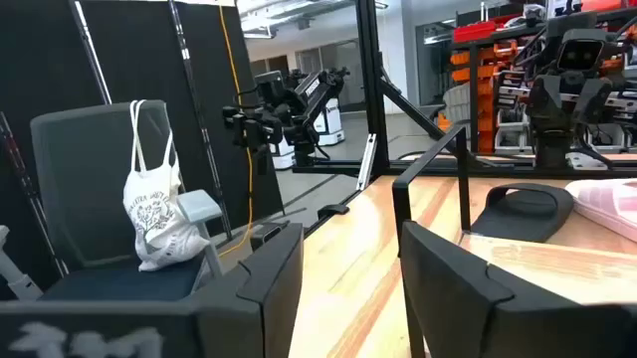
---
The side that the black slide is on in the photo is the right.
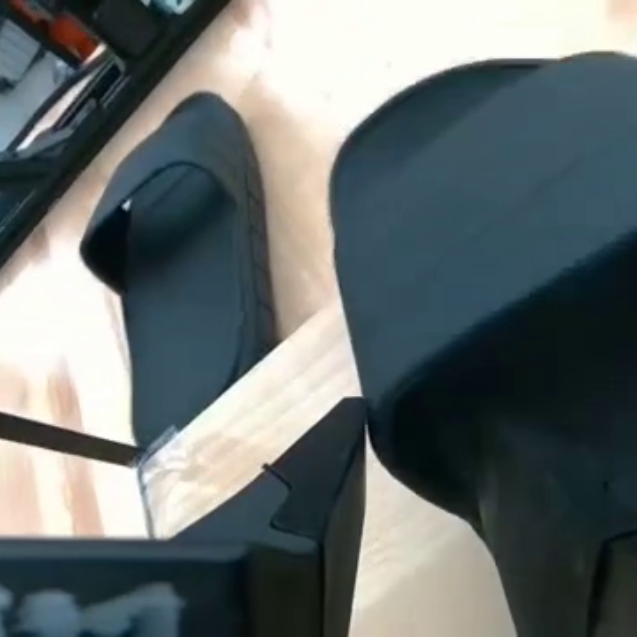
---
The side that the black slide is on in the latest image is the left.
